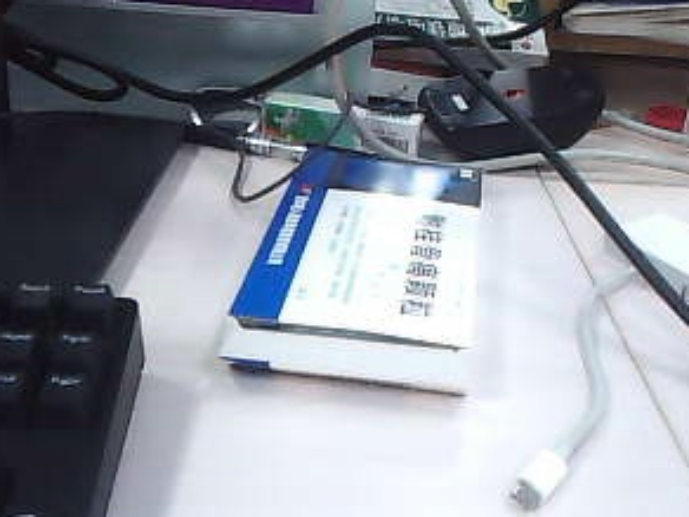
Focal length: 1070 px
nearer of point <362, 138> and point <548, 364>	Point <548, 364>
larger camera distance point <381, 395> or point <685, 67>	Point <685, 67>
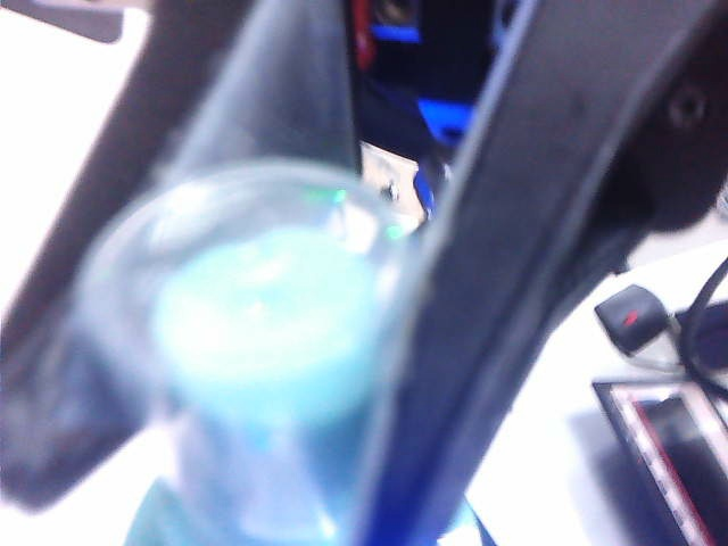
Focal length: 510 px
nearer of point <36, 191> and point <588, 457>	Point <36, 191>
larger camera distance point <549, 378> or point <538, 464>	Point <549, 378>
